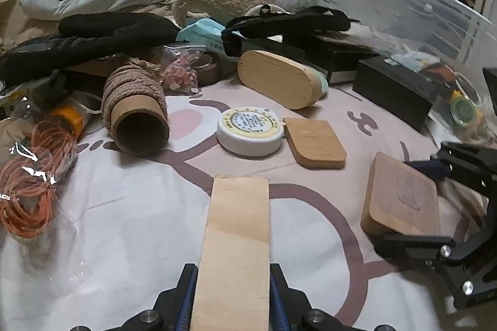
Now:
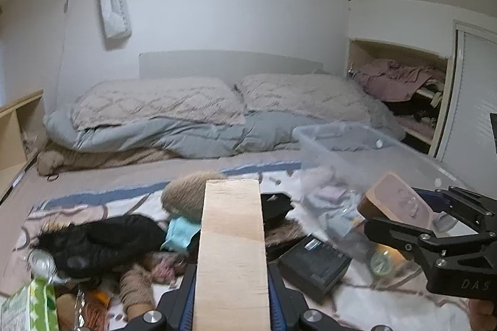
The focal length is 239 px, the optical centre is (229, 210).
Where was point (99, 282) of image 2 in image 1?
[66, 91]
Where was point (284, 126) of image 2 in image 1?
out of view
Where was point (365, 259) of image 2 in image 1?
[441, 107]
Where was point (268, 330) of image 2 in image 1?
on the gripper
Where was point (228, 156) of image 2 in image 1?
hidden
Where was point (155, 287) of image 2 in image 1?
[164, 99]
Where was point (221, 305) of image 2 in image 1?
moved
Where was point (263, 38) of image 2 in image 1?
out of view
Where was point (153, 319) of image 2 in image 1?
on the gripper
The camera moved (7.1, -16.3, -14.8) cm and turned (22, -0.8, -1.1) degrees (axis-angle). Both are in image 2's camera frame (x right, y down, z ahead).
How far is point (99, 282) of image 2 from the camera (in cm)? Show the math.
In image 1: (66, 91)
Lens distortion: too large to triangulate
Estimated depth ≈ 34.5 cm
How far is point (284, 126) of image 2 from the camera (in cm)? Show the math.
In image 1: out of view, so can't triangulate
Estimated depth ≈ 92.5 cm
